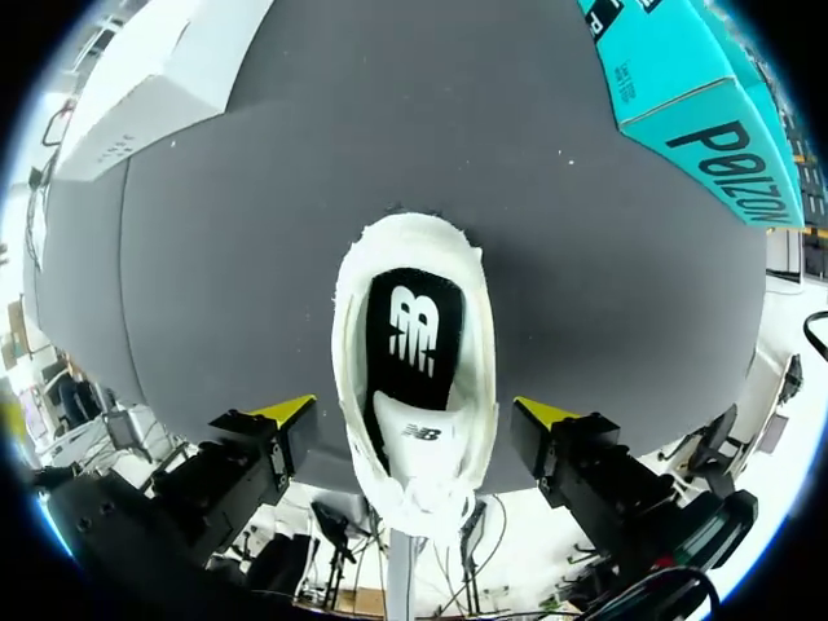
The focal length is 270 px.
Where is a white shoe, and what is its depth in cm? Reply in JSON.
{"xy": [412, 339], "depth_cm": 16.4}
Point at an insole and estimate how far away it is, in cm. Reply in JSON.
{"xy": [415, 307], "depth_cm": 15.8}
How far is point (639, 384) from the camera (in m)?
0.23
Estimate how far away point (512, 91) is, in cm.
16.9
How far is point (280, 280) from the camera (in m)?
0.20
